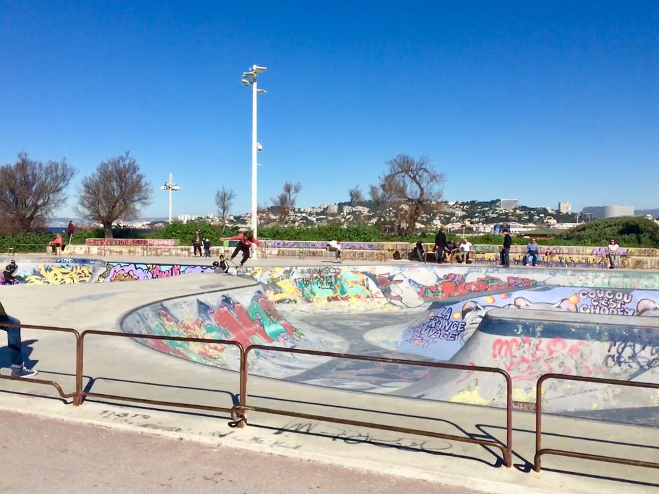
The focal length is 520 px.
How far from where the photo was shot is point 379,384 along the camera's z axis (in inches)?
374

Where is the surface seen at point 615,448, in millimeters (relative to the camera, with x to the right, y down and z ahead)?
(2284, 1610, 4167)

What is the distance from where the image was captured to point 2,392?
5.40m

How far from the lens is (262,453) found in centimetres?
404

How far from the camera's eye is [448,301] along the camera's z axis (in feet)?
48.2

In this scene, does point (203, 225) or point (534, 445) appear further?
point (203, 225)

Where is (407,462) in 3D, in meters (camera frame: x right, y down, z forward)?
(0.57, 1.58, 3.83)

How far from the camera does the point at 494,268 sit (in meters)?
20.4

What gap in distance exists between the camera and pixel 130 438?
14.1ft

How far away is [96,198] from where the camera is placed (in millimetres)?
41635

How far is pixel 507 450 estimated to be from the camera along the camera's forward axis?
383 centimetres

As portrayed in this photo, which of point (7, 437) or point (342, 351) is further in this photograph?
point (342, 351)

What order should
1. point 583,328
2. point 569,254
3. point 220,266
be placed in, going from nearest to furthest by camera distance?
point 583,328 → point 220,266 → point 569,254

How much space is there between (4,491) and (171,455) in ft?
3.54

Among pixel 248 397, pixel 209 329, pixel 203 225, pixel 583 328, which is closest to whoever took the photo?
pixel 248 397

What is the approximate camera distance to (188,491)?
347cm

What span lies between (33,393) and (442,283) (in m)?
16.6

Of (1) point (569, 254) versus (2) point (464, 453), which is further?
(1) point (569, 254)

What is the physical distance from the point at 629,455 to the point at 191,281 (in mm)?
13824

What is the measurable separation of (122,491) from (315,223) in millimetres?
50167

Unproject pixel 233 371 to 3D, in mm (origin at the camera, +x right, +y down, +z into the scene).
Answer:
(-1249, 1626, 6790)

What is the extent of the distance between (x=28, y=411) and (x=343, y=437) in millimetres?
2971

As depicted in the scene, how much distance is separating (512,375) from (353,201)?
61656mm
